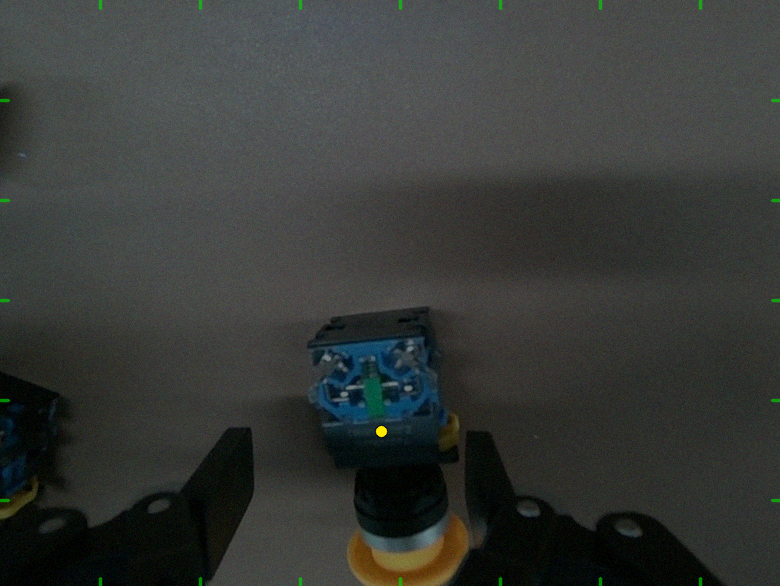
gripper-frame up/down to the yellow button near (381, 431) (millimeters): 17 up
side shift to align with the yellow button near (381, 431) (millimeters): 7 to the right
